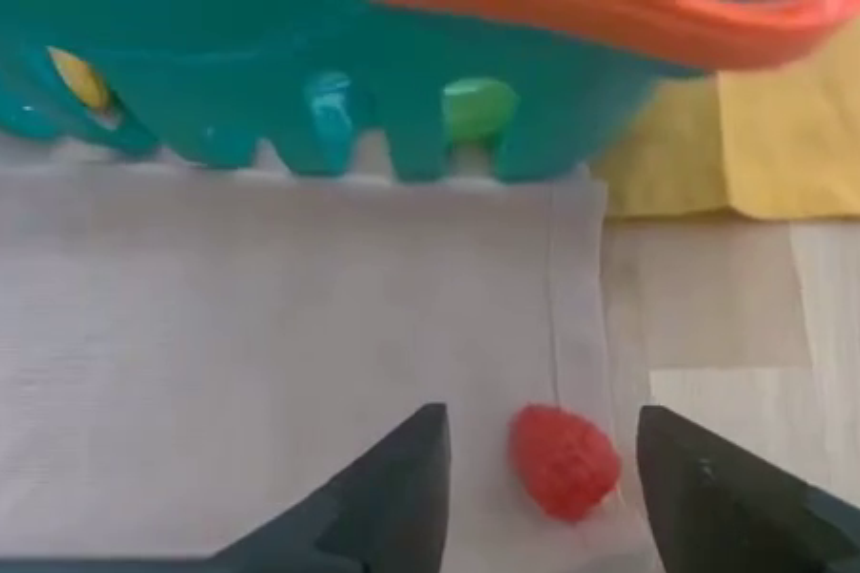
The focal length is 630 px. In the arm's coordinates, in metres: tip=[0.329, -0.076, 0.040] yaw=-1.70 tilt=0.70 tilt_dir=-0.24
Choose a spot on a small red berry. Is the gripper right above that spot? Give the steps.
Small red berry: at (566, 463)
Where the gripper would land: (499, 480)
Gap right in the image ≈ 0.014 m
Gap up in the image ≈ 0.003 m
Image right, in the arm's axes = (cos(yaw), sin(yaw)) = (cos(-1.70), sin(-1.70)) = (-0.129, -0.992)
Image up, in the arm's axes = (-sin(yaw), cos(yaw)) = (0.992, -0.129)
Move = gap right × image right + gap up × image up = 0.014 × (-0.129, -0.992) + 0.003 × (0.992, -0.129) = (0.001, -0.014) m
Goal = tip + move = (0.329, -0.076) + (0.001, -0.014) = (0.330, -0.090) m
Distance to move = √(0.001² + (-0.014)²) = 0.014 m
Lined up (within 0.02 m)? 0.014 < 0.02, so yes
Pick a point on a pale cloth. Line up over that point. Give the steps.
Pale cloth: at (155, 343)
Where the gripper would land: (499, 480)
Gap right in the image ≈ -0.087 m
Gap up in the image ≈ 0.033 m
Image right, in the arm's axes = (cos(yaw), sin(yaw)) = (cos(-1.70), sin(-1.70)) = (-0.129, -0.992)
Image up, in the arm's axes = (-sin(yaw), cos(yaw)) = (0.992, -0.129)
Move = gap right × image right + gap up × image up = -0.087 × (-0.129, -0.992) + 0.033 × (0.992, -0.129) = (0.044, 0.082) m
Goal = tip + move = (0.329, -0.076) + (0.044, 0.082) = (0.373, 0.006) m
Distance to move = √(0.044² + 0.082²) = 0.093 m
Lined up to begin with (within 0.02 m)? 0.093 ≥ 0.02, so no
